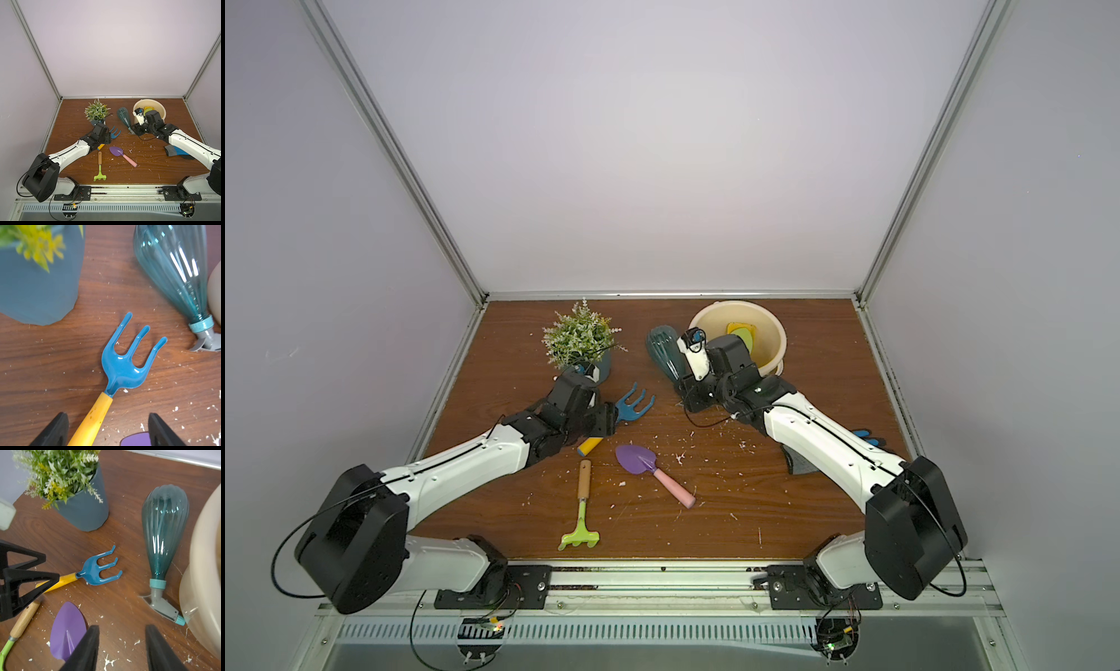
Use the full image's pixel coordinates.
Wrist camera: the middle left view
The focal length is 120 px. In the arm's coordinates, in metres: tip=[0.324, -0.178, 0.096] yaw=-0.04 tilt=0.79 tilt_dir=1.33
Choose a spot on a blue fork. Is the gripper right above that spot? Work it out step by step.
Blue fork: pixel (123, 362)
Where the gripper would land: (96, 402)
Offset right in the image: about 0.038 m
Offset up in the image: about 0.049 m
Image right, in the arm's axes = (cos(yaw), sin(yaw)) = (cos(-0.04), sin(-0.04)) = (0.999, -0.040)
Image up, in the arm's axes = (-sin(yaw), cos(yaw)) = (0.040, 0.999)
Move = offset right * image right + offset up * image up = 0.038 * (0.999, -0.040) + 0.049 * (0.040, 0.999) = (0.040, 0.047) m
Target = tip + move = (0.324, -0.178) + (0.040, 0.047) = (0.364, -0.131) m
Distance to move = sqrt(0.040^2 + 0.047^2) = 0.062 m
Lined up (within 0.02 m)? 0.062 >= 0.02, so no
